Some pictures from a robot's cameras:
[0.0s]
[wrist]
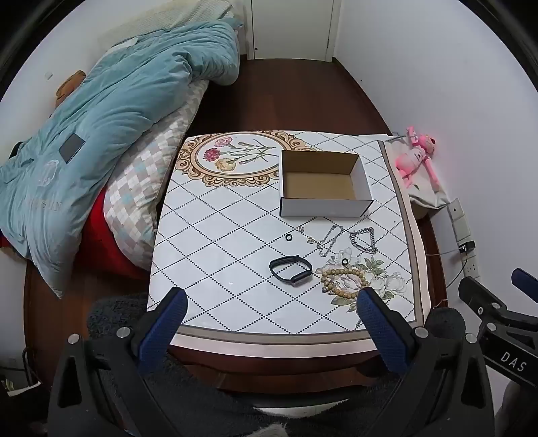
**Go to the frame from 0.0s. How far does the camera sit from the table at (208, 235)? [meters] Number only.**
0.40

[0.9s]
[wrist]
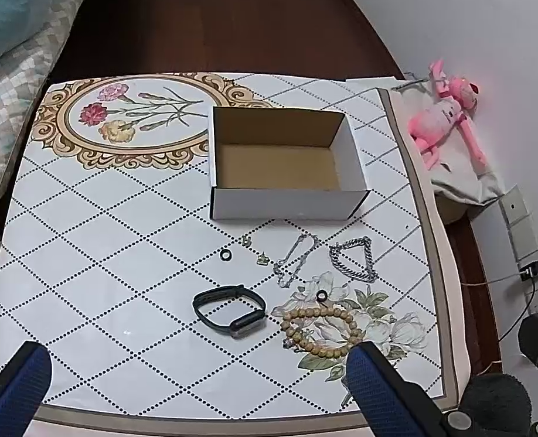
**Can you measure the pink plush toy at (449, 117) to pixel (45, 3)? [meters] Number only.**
0.99

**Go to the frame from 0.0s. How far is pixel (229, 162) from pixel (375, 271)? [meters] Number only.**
0.41

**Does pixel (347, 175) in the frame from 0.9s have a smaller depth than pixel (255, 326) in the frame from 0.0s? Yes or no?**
No

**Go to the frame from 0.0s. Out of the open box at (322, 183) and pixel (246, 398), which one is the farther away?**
open box at (322, 183)

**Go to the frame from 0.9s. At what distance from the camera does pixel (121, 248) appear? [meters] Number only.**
0.38

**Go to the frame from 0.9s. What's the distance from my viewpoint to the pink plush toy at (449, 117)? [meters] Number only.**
0.87

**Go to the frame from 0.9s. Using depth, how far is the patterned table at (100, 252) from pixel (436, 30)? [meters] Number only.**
1.17

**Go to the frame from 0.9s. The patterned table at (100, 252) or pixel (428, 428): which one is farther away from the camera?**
patterned table at (100, 252)

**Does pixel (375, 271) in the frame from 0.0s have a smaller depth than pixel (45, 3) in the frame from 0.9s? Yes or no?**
Yes

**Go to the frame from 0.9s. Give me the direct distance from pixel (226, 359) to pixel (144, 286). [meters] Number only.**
0.12

